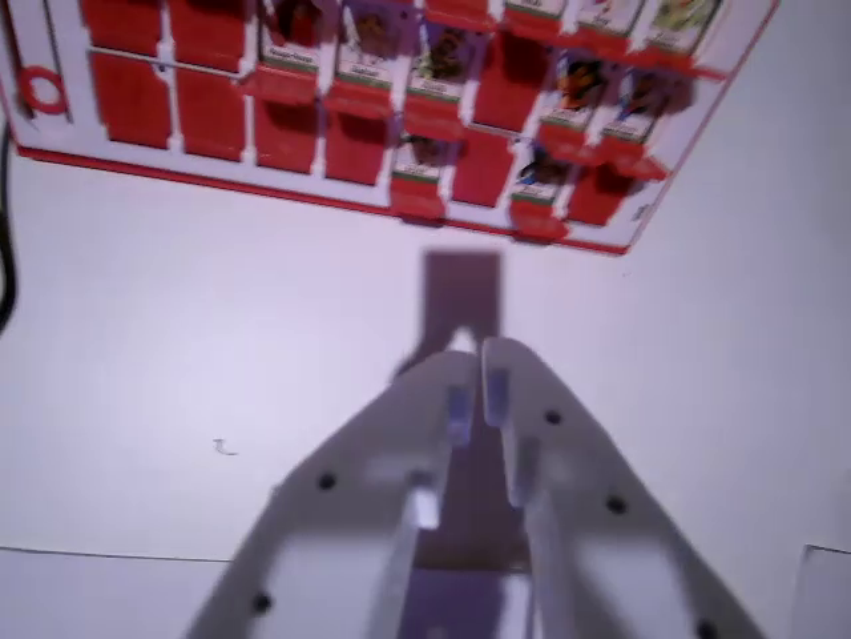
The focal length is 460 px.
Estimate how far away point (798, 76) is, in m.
0.306
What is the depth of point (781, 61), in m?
0.304
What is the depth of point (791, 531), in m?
0.295
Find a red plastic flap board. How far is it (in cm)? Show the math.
Position in the image: (130, 92)
Edge pixels: (128, 59), (134, 142)
Size in the image = sqrt((134 - 128)^2 + (142 - 59)^2) = 83 px
True size ≈ 3.7 cm
Distance from the camera = focal length * true size / size in the image = 460 * 3.7 / 83 = 20.5 cm
